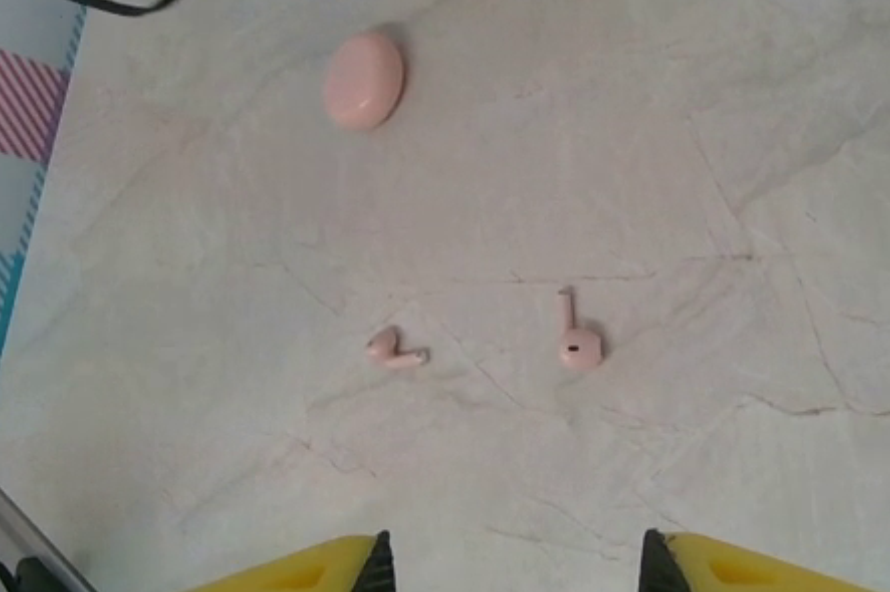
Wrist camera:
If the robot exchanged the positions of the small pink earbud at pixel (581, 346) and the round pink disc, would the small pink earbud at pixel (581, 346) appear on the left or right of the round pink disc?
left

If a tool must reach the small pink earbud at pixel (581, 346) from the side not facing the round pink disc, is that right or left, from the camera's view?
right

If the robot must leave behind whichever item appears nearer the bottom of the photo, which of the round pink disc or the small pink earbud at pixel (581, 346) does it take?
the round pink disc

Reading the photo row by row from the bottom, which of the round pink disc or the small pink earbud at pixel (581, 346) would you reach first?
the small pink earbud

